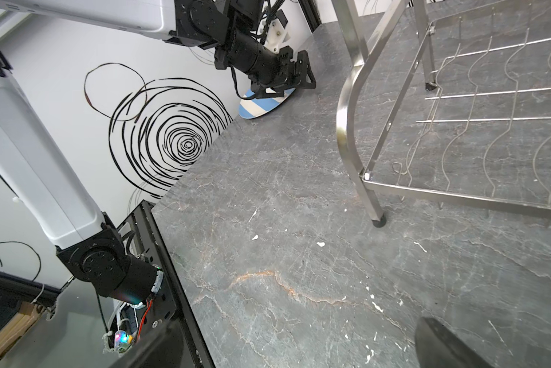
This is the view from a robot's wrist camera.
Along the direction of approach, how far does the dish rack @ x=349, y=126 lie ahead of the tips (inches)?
6.1
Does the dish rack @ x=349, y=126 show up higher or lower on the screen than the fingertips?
higher
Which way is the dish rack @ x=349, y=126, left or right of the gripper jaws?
right
